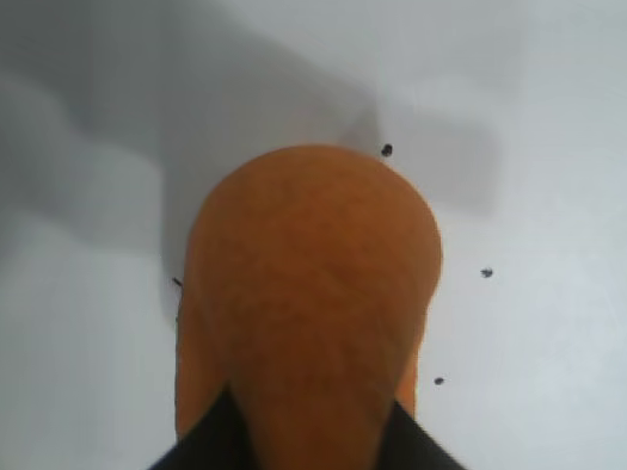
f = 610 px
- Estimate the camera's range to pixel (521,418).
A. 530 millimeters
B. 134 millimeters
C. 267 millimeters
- C.
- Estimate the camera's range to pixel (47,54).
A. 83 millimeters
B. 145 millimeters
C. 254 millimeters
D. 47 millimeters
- C.
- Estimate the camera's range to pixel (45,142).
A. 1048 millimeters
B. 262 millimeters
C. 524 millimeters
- B.
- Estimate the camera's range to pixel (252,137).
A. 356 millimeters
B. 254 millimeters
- B.
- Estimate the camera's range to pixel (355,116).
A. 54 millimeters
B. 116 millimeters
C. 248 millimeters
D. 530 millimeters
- C.
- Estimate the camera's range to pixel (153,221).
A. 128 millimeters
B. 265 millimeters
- B.
